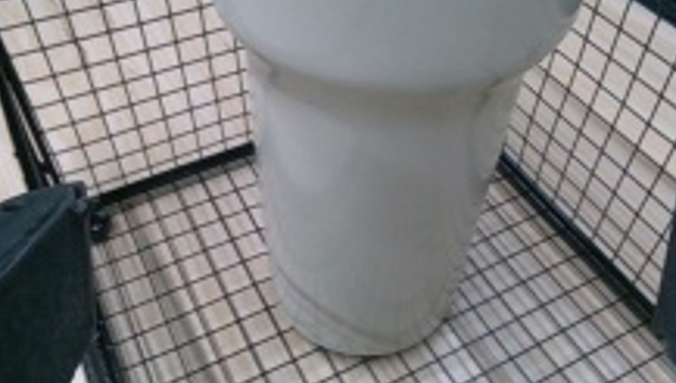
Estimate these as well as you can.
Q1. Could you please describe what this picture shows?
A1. A pale, smooth, rounded object that narrows below a wider upper part stands in a black wire-mesh basket or cage, with dark shapes at the left and right edges.

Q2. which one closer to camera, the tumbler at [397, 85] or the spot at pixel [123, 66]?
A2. tumbler at [397, 85]

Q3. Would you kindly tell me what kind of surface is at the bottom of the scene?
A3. It is a black wire grid with a pale, streaky surface visible beneath it.

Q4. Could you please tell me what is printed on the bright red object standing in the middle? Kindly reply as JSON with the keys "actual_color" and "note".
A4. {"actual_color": "white or pale grey", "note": "The object in the middle is not bright red, and no printing is visible on it."}

